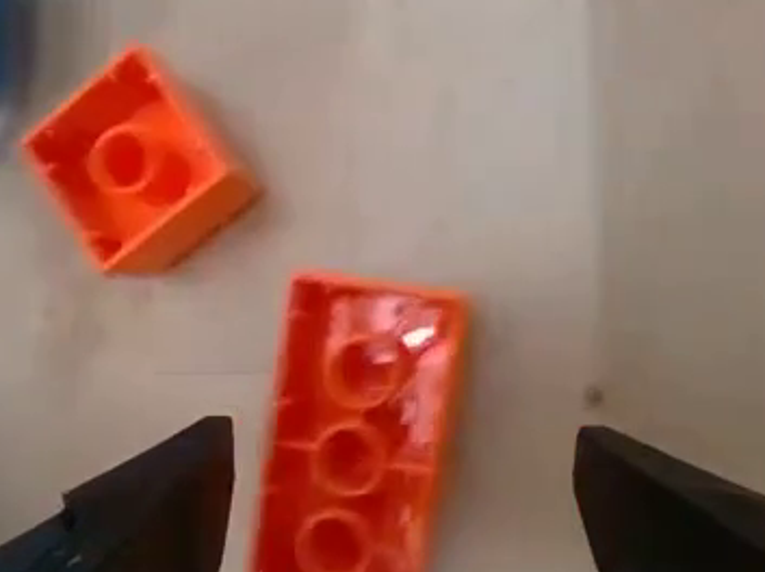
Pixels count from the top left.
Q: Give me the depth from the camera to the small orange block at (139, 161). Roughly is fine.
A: 14 cm
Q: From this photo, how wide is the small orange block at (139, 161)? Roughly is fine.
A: 3 cm
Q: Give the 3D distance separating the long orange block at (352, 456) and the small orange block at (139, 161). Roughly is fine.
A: 7 cm
